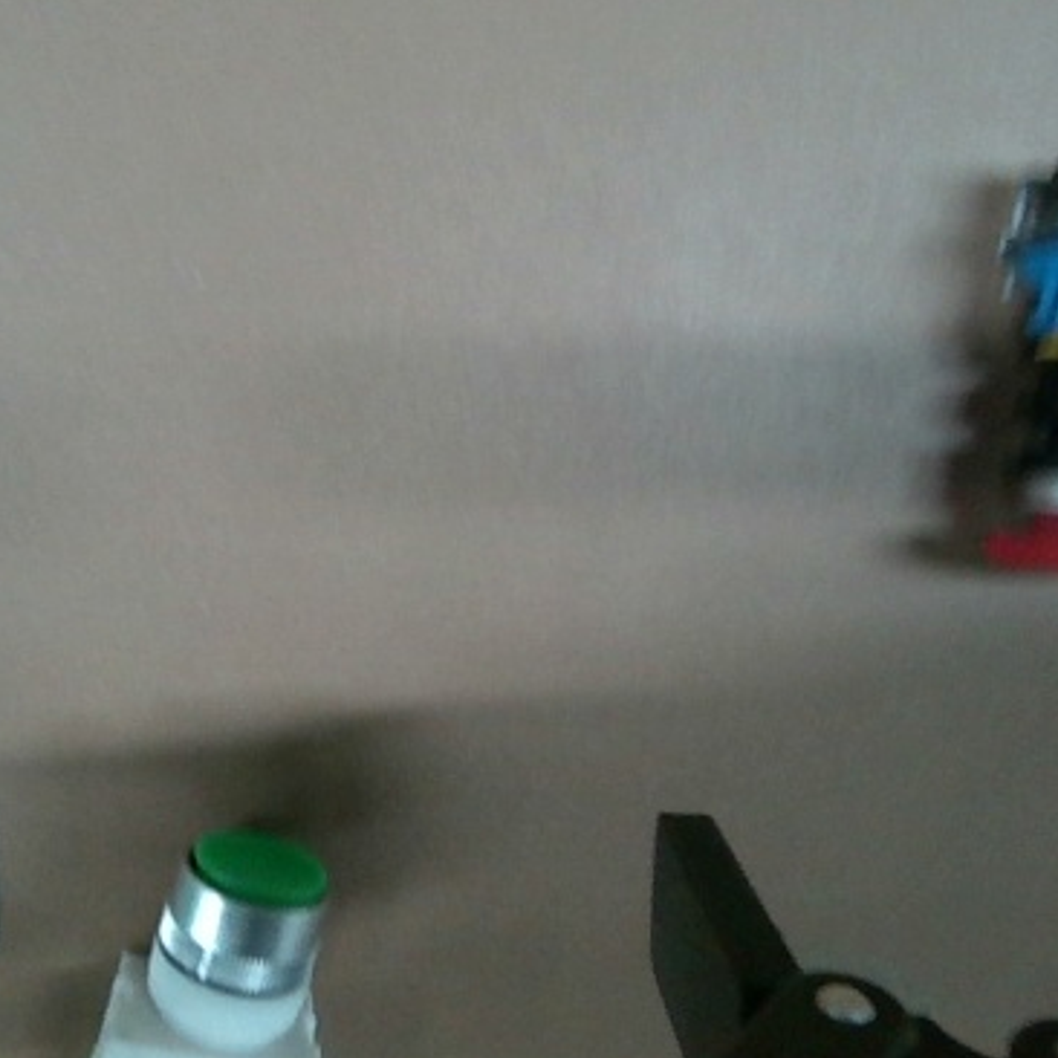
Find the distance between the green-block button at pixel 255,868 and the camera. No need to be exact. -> 7 inches
